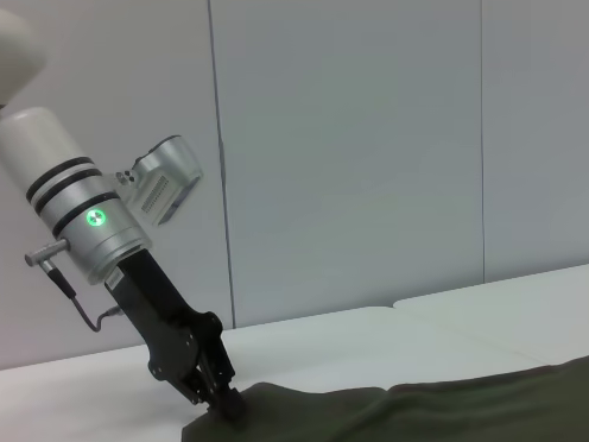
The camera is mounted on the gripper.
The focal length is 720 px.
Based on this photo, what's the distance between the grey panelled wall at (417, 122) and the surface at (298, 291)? 0.282 m
